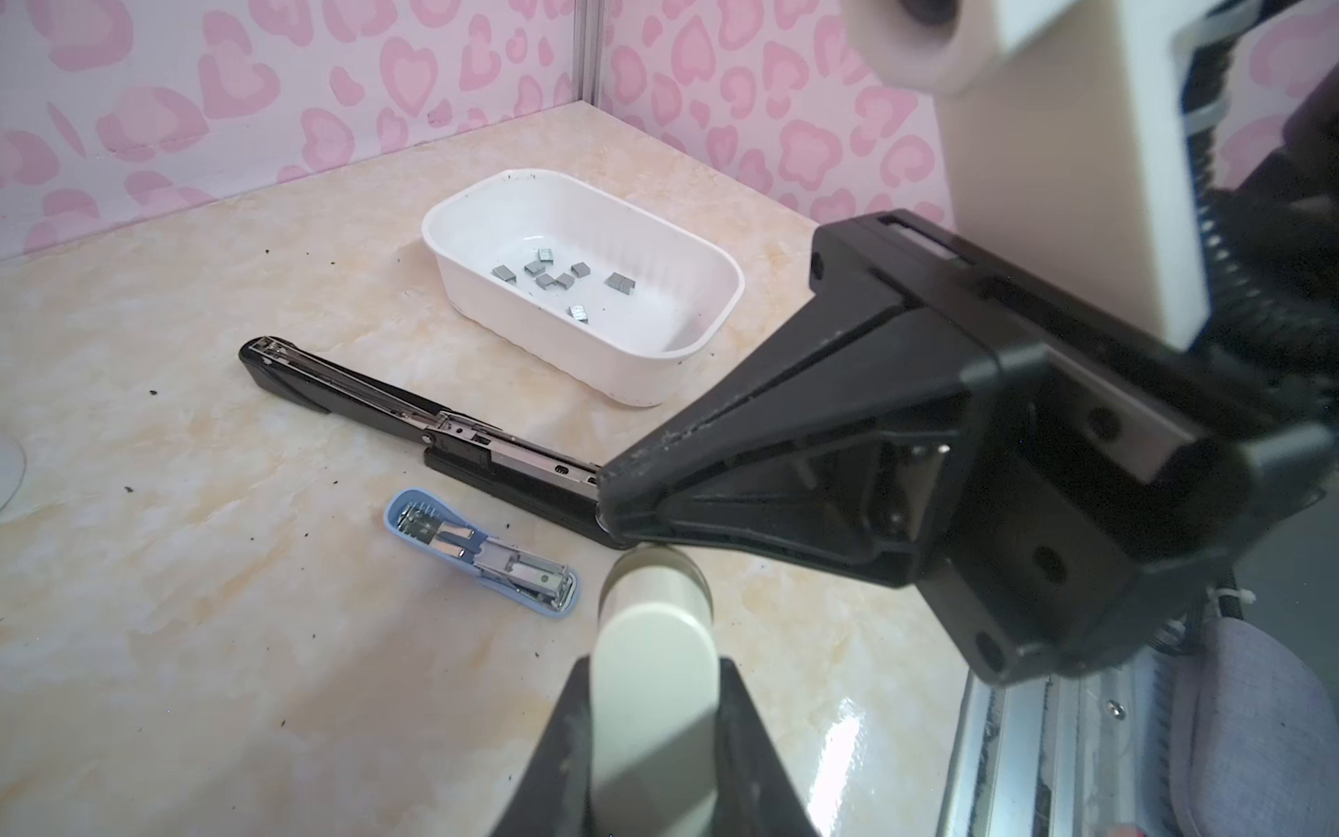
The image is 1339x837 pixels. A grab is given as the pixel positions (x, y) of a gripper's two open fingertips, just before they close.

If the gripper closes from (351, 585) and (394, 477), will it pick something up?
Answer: No

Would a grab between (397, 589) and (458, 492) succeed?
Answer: Yes

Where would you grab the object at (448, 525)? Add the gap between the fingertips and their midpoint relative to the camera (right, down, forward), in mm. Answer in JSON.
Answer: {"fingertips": [[467, 601], [504, 527]], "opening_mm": 44, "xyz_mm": [-96, 79, 273]}

